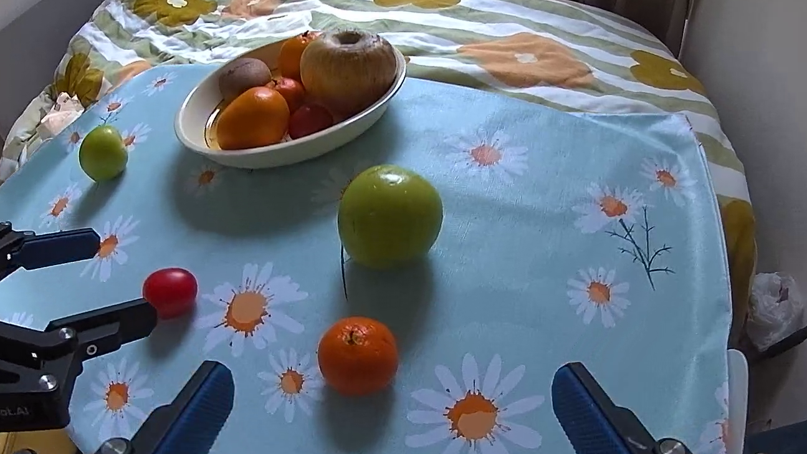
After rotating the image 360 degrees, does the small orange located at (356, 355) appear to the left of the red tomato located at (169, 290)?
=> No.
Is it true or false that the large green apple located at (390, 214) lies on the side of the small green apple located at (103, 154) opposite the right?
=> False.
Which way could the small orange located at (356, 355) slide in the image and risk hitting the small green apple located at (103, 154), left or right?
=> Left.
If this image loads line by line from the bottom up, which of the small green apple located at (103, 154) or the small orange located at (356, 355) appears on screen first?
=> The small orange.
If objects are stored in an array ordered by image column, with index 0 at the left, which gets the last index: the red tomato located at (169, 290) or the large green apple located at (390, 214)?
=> The large green apple.
